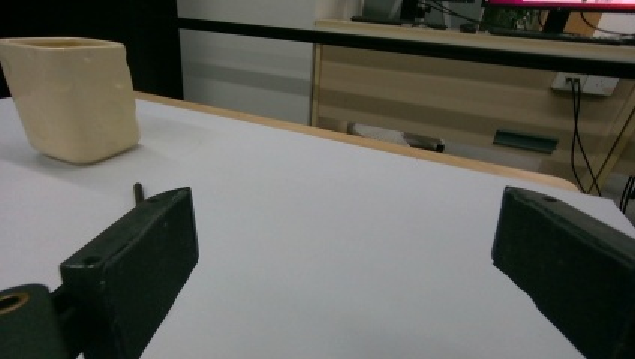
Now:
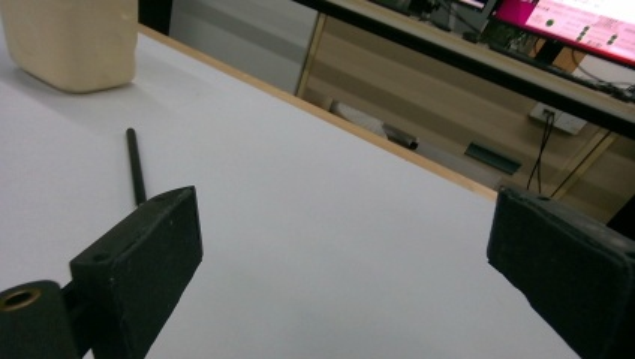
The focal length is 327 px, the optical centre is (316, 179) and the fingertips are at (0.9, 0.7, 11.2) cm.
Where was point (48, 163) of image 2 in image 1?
[64, 229]
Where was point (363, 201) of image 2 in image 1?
[375, 206]
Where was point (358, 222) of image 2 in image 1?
[372, 227]
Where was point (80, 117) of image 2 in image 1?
[92, 183]
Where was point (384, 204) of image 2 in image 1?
[399, 205]
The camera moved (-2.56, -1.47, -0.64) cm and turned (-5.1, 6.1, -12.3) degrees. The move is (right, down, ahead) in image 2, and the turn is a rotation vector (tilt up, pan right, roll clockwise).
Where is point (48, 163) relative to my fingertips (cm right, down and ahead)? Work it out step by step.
Match in image 1: (64, 229)
Lens distortion: small
With the camera's turn undone = (64, 229) rotated by (5.1, -6.1, 12.3) degrees = (2, 139)
Disparity in x = 2 − 48 = -46 px
Pixels from centre = 2 − 316 = -314 px
Depth = (focal length × move right − pixels from centre × move ahead) ÷ disparity = (327 × (-2.56) − (-314) × (-0.64)) ÷ (-46) = (-837.12 − 200.96) ÷ (-46) = -1038.08 ÷ (-46) = 22.6 cm
Right of the camera ≈ -18.8 cm
Down from the camera ≈ -1.1 cm
From the fingertips = (right, down, depth) − fingertips = (-18.8, -1.1, 22.6) − (0.9, 0.7, 11.2) = (-19.7, -1.8, 11.4) cm
Between the fingers? no
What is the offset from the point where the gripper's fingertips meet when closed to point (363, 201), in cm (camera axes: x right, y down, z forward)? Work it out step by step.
Match in image 1: (375, 206)
Lens distortion: small
With the camera's turn undone = (375, 206) rotated by (5.1, -6.1, 12.3) degrees = (336, 185)
Disparity in x = 336 − 363 = -27 px
Pixels from centre = 336 − 316 = 20 px
Depth = (focal length × move right − pixels from centre × move ahead) ÷ disparity = (327 × (-2.56) − 20 × (-0.64)) ÷ (-27) = (-837.12 − (-12.8)) ÷ (-27) = -824.32 ÷ (-27) = 30.5 cm
Right of the camera = (x − centre x) × depth ÷ focal length = (363 − 316) × 30.5 ÷ 327 = 4.4 cm
Down from the camera = (y − centre y) × depth ÷ focal length = (201 − 179) × 30.5 ÷ 327 = 2.1 cm
From the fingertips = (right, down, depth) − fingertips = (4.4, 2.1, 30.5) − (0.9, 0.7, 11.2) = (3.5, 1.4, 19.3) cm
Between the fingers? no
